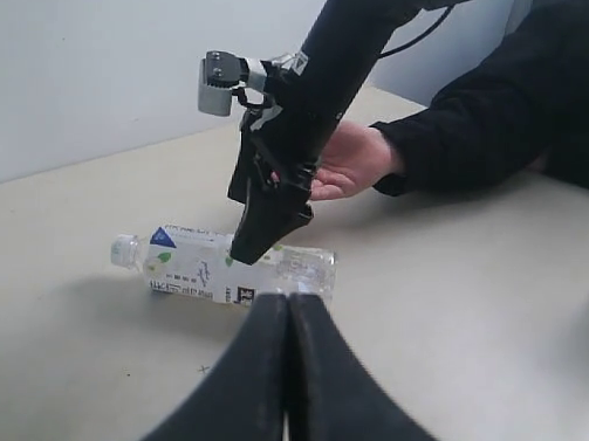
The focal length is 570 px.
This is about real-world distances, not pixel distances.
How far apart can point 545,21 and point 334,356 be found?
85.7cm

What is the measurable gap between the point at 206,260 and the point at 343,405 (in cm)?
43.3

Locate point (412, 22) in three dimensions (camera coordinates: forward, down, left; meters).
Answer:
(1.084, -0.377, -0.226)

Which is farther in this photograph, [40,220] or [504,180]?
[504,180]

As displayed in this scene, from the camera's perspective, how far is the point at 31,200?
659mm

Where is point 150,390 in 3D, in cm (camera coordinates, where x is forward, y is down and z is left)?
(44.5, 12.7, 10.9)

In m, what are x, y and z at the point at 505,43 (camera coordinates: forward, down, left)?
(0.846, -0.261, -0.311)

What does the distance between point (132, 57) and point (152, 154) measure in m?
0.132

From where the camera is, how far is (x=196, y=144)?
82.5 cm

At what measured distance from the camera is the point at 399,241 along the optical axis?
0.649 metres

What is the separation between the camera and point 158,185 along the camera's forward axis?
2.336 ft

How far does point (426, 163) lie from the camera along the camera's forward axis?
670 mm

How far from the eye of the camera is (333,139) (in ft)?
1.975

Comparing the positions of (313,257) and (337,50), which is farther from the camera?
(313,257)

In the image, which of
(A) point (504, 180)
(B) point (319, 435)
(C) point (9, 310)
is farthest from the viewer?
(A) point (504, 180)

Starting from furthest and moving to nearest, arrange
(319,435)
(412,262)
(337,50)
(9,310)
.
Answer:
1. (412,262)
2. (9,310)
3. (337,50)
4. (319,435)

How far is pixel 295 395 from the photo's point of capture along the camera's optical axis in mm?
98

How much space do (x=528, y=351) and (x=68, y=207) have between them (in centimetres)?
49.6

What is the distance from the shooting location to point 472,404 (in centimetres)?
46.2

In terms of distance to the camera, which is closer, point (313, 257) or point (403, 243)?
point (313, 257)

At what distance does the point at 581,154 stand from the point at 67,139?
2.262 ft

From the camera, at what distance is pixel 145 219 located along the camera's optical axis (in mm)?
645

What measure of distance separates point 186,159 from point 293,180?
0.405 m
